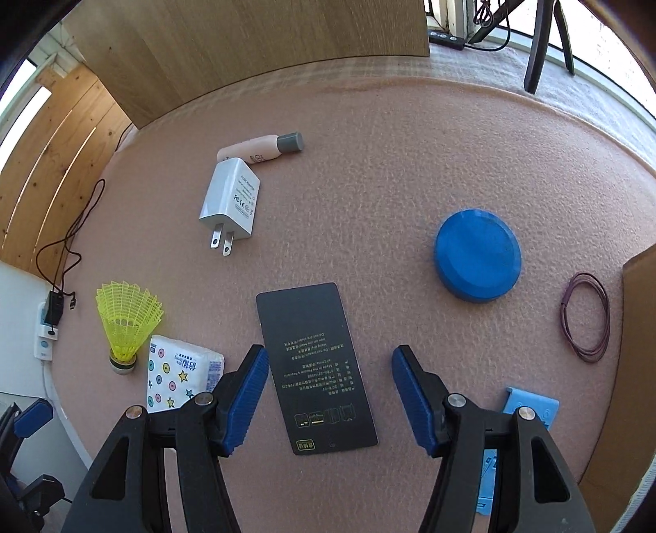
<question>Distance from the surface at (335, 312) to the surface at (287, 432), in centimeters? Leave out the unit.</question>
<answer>7</answer>
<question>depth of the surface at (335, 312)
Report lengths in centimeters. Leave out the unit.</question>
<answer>13</answer>
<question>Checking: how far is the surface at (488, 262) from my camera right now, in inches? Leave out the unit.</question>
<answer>4</answer>
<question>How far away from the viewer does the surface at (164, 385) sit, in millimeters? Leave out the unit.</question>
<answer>123</answer>
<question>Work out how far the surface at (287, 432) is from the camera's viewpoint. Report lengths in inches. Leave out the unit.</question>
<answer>5</answer>
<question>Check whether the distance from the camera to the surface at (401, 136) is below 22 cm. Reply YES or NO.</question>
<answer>YES.</answer>
